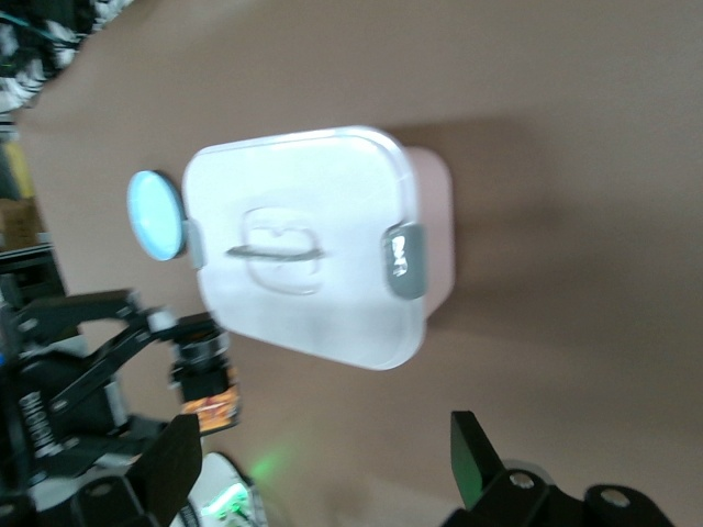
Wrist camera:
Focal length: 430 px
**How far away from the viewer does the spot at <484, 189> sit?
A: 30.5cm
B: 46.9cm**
B

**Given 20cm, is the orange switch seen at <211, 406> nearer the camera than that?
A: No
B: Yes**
A

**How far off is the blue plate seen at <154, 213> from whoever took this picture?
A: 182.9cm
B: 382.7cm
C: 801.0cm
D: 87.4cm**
D

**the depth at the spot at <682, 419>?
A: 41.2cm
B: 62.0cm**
A

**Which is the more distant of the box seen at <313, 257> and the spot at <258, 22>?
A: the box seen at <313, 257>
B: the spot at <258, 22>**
B

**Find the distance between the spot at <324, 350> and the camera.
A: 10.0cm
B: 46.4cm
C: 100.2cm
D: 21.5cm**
B

